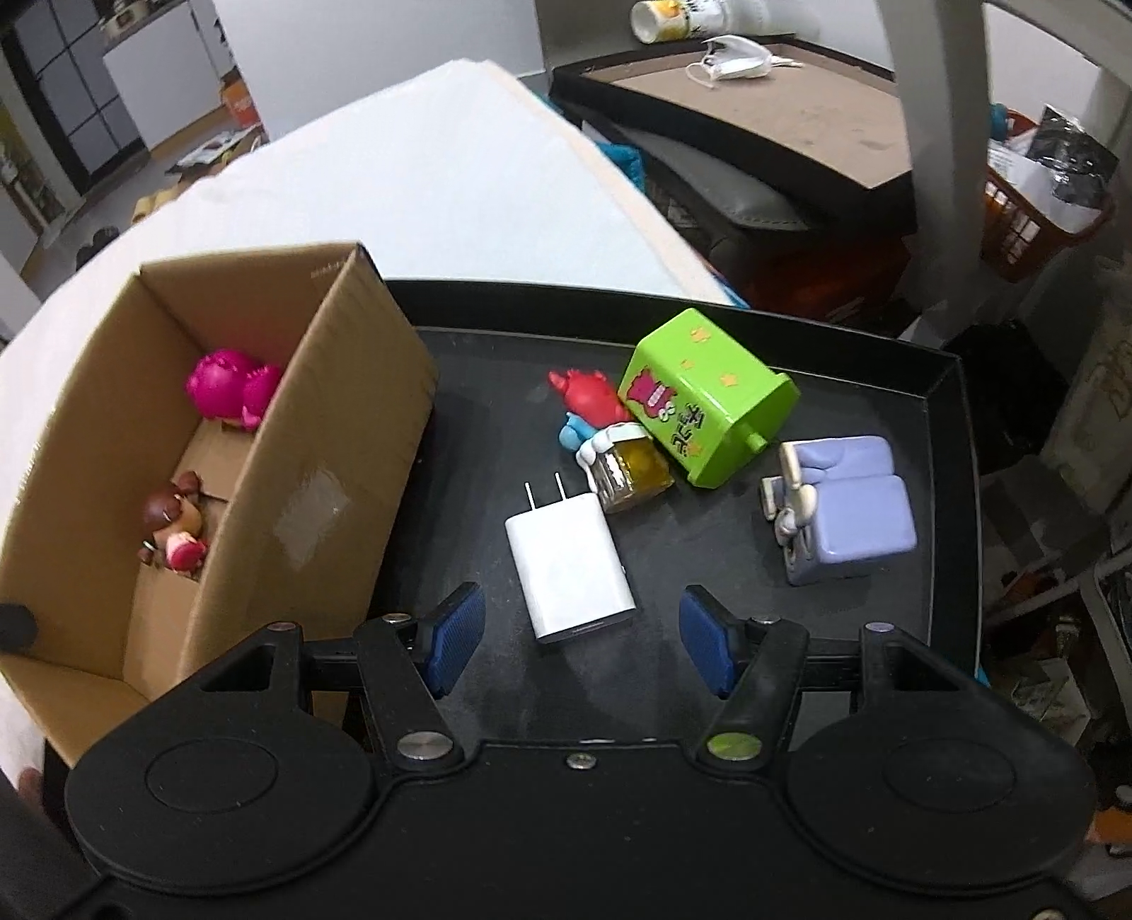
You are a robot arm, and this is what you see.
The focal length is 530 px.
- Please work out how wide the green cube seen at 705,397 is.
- 5.7 cm wide.
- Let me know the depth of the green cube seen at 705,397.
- Somewhere near 17.0 cm.
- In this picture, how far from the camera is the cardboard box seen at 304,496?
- Maybe 13.8 cm.
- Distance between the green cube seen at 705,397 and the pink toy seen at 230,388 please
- Straight line: 20.9 cm.
